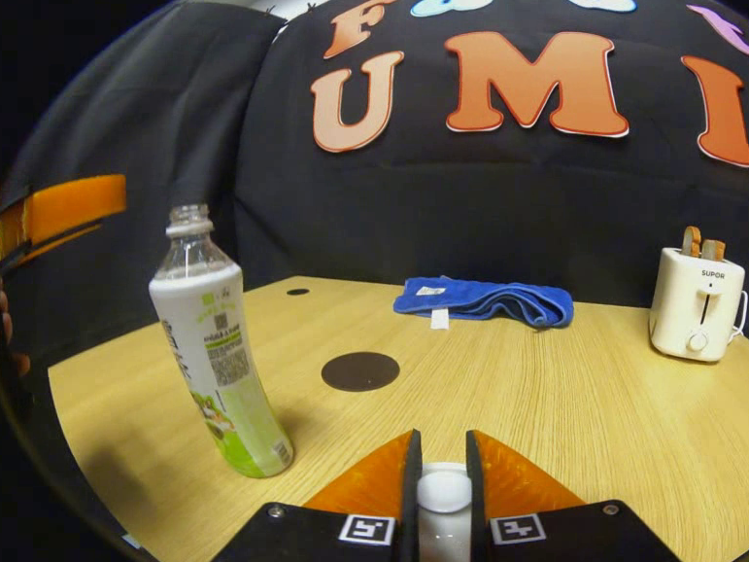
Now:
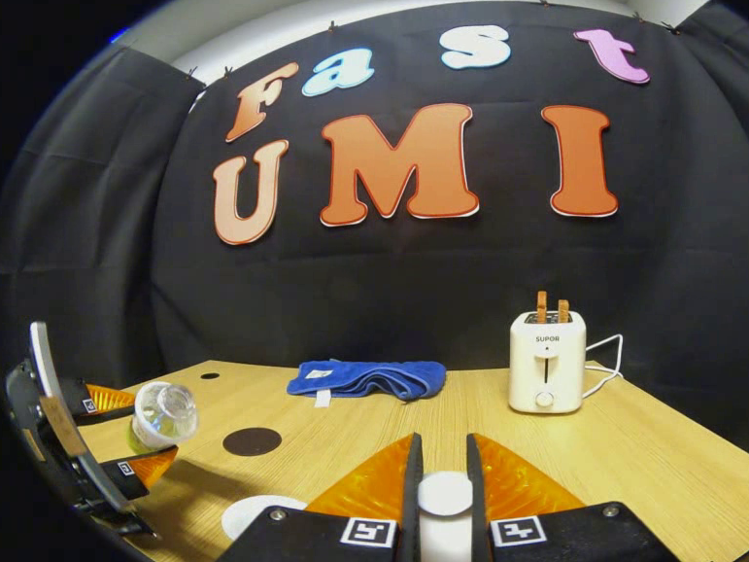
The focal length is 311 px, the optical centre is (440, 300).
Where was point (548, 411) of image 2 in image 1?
[694, 357]
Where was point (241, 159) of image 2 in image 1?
[345, 72]
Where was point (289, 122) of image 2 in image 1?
[398, 39]
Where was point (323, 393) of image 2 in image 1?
[438, 312]
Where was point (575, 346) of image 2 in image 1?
[735, 288]
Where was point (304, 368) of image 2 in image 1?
[411, 284]
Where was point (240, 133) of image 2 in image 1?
[340, 50]
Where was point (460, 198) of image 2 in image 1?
[609, 119]
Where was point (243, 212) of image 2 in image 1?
[349, 119]
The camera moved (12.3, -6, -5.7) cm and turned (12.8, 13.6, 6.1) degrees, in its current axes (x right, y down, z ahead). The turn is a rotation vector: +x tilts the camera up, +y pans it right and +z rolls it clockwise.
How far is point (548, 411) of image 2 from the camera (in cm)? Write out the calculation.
In image 1: (694, 357)
Lens distortion: too large to triangulate
Depth by eye ≈ 44.9 cm
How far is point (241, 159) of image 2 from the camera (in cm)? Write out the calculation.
In image 1: (345, 72)
Lens distortion: too large to triangulate
Depth by eye ≈ 72.0 cm
